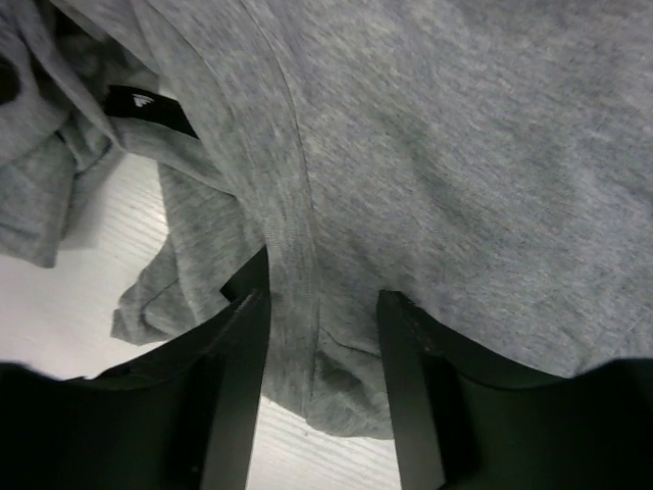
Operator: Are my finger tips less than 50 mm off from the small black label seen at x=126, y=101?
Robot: no
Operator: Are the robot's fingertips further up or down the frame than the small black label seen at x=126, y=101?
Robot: down
